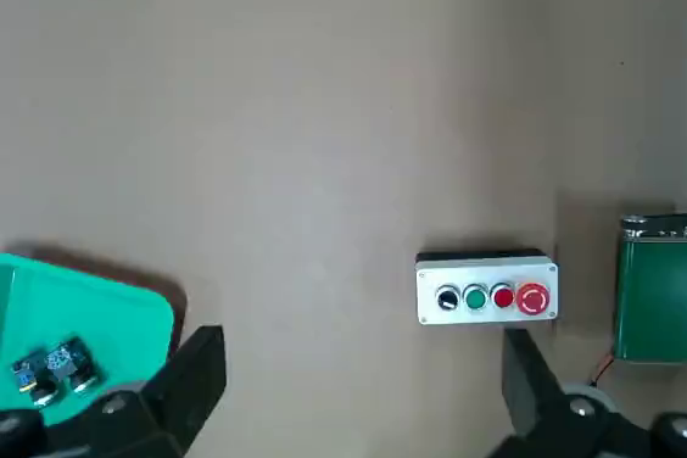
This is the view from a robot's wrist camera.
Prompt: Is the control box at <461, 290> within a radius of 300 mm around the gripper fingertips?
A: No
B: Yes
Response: A

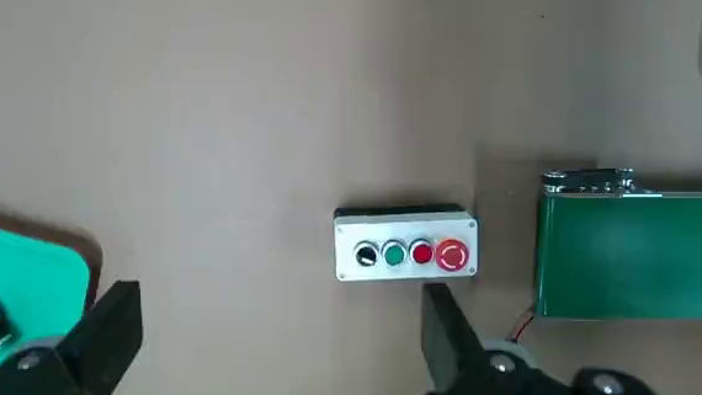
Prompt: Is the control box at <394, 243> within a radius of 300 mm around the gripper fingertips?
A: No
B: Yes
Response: A

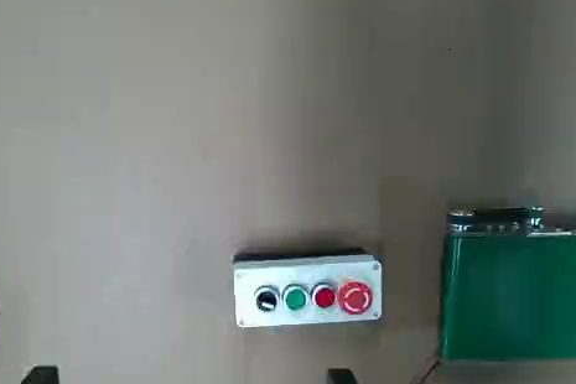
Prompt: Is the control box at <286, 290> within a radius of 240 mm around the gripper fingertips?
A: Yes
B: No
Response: B

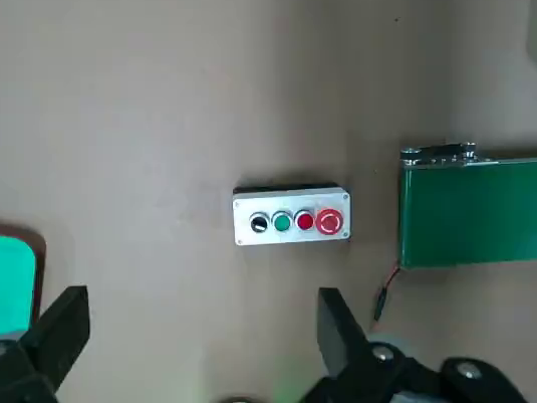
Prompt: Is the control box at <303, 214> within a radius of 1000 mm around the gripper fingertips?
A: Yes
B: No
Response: A

